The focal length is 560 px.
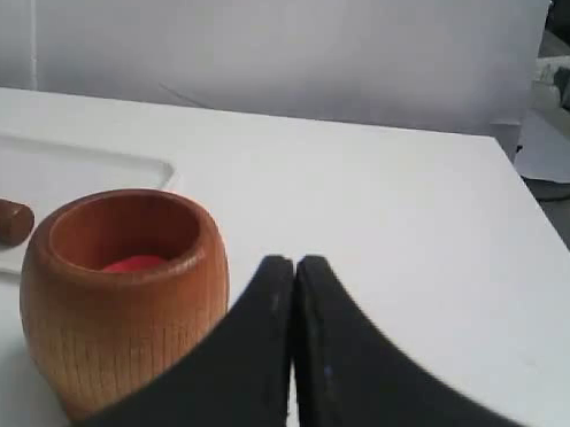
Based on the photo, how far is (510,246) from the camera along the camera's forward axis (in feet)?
1.66

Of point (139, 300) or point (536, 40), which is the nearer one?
point (139, 300)

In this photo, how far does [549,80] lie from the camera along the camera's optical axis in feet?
8.04

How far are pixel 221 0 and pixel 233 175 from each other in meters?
0.28

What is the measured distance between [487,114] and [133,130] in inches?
18.08

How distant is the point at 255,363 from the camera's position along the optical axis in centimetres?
7.6

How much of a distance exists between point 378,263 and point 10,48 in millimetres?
605

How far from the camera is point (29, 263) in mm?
261

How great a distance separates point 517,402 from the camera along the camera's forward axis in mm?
359

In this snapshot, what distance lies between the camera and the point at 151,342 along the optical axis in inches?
10.01

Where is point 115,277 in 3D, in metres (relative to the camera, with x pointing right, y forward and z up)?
(-0.073, 0.249, -0.027)

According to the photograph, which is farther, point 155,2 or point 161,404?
point 155,2

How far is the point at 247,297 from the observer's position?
0.10 metres

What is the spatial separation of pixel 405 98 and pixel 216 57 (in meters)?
0.26

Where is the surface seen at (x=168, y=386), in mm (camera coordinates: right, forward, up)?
(-14, 69, -20)

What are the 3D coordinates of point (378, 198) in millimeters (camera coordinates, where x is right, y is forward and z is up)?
(92, 555, 15)

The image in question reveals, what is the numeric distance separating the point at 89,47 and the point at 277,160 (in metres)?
0.35

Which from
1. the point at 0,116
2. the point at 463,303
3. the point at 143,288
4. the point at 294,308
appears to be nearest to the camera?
the point at 294,308

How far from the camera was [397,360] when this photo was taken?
0.08 meters

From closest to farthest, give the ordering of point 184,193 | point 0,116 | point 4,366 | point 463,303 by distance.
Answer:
point 4,366, point 463,303, point 184,193, point 0,116

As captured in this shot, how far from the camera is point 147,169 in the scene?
1.838 feet

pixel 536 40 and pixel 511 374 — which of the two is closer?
pixel 511 374

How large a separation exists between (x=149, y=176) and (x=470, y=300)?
0.31 metres
